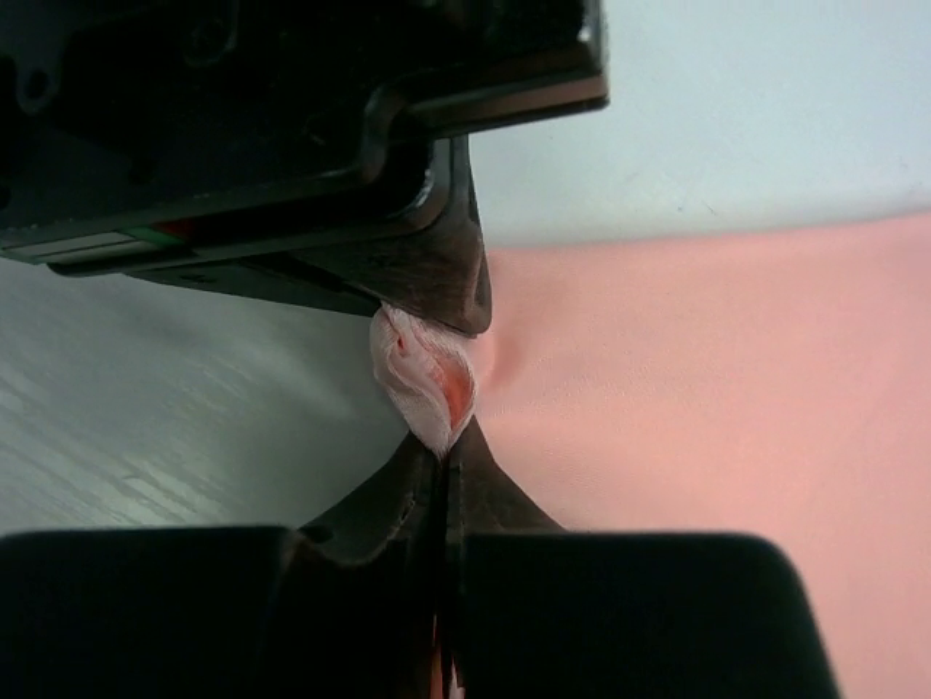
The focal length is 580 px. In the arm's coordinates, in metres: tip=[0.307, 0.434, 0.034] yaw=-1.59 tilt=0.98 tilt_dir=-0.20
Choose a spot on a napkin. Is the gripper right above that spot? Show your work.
Napkin: at (698, 409)
Where the gripper would land: (445, 427)
Gap right in the image ≈ 0.078 m
Gap up in the image ≈ 0.003 m
Image right, in the arm's axes = (cos(yaw), sin(yaw)) = (cos(-1.59), sin(-1.59)) = (-0.019, -1.000)
Image up, in the arm's axes = (-sin(yaw), cos(yaw)) = (1.000, -0.019)
Move = gap right × image right + gap up × image up = 0.078 × (-0.019, -1.000) + 0.003 × (1.000, -0.019) = (0.002, -0.078) m
New position = tip + move = (0.307, 0.434) + (0.002, -0.078) = (0.309, 0.356) m
Length of the move = √(0.002² + (-0.078)²) = 0.078 m
Lined up (within 0.02 m)? 0.078 ≥ 0.02, so no
